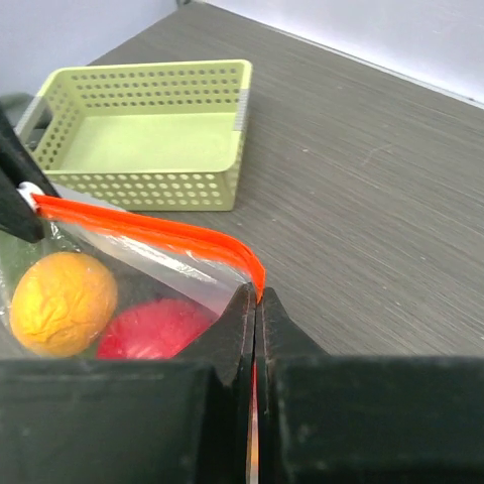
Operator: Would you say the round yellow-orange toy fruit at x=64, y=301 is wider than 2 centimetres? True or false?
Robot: true
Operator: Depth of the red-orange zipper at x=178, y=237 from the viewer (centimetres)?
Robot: It's 16.2 centimetres away.
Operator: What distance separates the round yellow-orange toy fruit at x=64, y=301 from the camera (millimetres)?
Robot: I'd estimate 193 millimetres.
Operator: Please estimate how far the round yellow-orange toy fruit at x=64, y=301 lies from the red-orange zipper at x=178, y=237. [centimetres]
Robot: Roughly 7.6 centimetres in a straight line.
